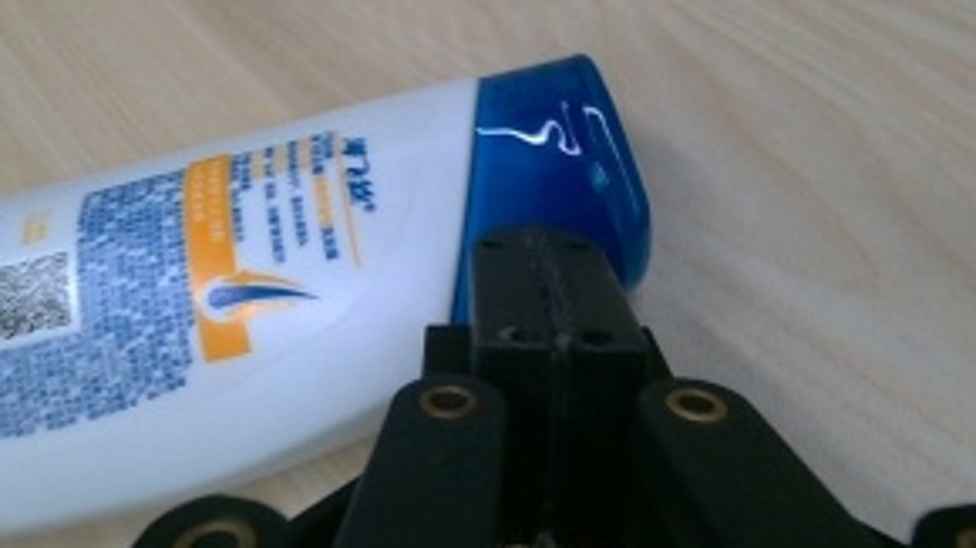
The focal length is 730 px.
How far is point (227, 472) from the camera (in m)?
0.119
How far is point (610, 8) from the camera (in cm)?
16.8
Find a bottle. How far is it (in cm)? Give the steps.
Position in the image: (79, 331)
Edge pixels: (143, 165), (224, 477)
Size in pixels = √((224 - 143)² + (477 - 165)²) = 322 px
Actual size ≈ 5.5 cm
Distance from the camera = focal length · actual size / size in pixels = 730 · 5.5 / 322 = 12.5 cm
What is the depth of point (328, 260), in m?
0.116
